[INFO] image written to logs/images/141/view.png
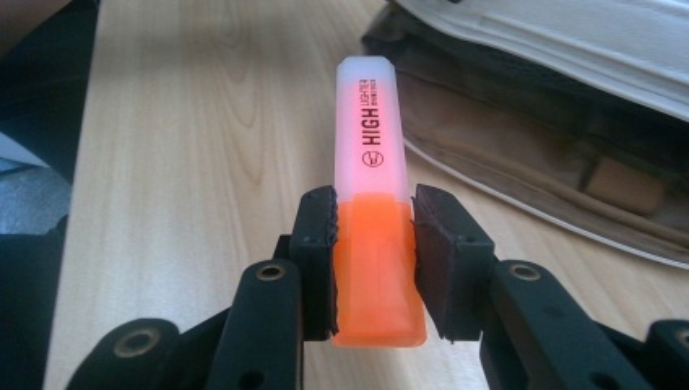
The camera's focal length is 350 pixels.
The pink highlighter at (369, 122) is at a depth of 110 millimetres.
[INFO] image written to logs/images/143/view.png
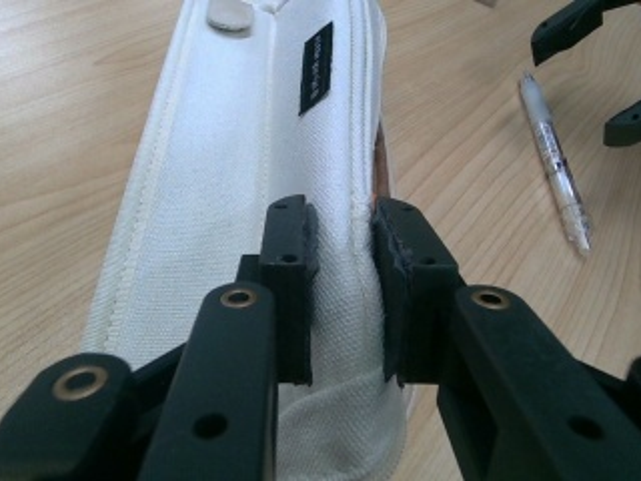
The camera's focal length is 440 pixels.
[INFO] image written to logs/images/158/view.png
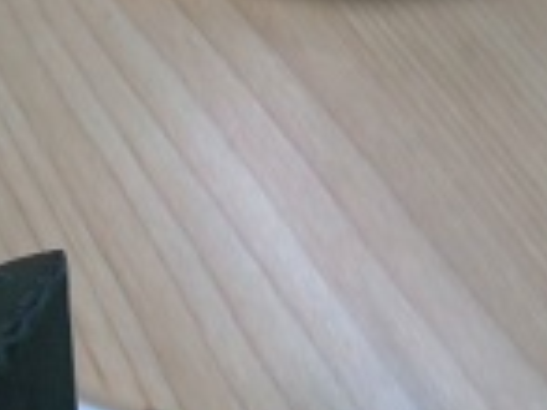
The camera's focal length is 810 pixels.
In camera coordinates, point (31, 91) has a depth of 176 millimetres.
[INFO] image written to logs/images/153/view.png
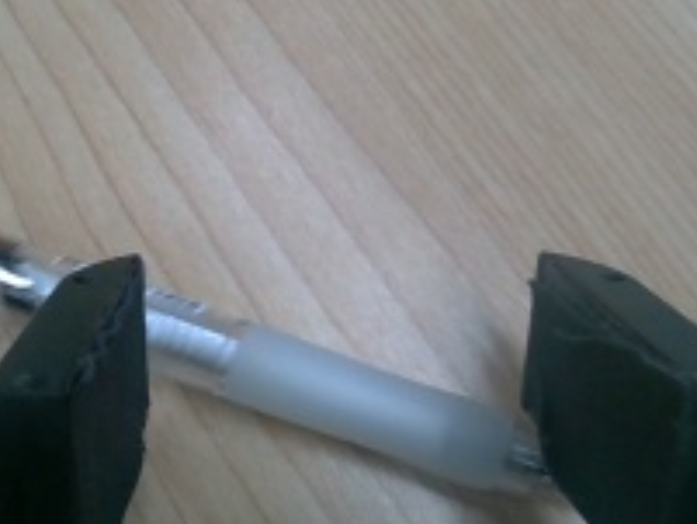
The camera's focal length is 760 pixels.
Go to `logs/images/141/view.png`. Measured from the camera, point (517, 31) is 135 millimetres away.
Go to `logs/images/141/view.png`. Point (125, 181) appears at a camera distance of 187 millimetres.
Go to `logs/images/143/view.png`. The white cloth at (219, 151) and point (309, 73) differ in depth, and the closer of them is point (309, 73).
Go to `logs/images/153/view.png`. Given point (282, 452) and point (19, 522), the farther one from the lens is point (282, 452).
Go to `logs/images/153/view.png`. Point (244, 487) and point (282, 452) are 7 millimetres apart.
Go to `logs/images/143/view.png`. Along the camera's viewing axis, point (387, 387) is 98 millimetres out.
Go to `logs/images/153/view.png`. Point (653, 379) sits 73 millimetres from the camera.
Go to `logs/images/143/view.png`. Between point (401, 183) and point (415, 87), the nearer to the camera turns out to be point (401, 183).
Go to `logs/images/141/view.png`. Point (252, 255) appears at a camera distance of 162 millimetres.
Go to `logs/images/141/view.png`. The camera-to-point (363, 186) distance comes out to 94 millimetres.
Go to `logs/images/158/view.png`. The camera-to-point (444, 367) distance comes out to 141 millimetres.
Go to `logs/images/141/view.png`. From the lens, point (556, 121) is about 181 millimetres away.
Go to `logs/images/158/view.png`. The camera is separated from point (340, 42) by 180 millimetres.
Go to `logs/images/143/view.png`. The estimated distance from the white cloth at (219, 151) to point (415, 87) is 145 millimetres.
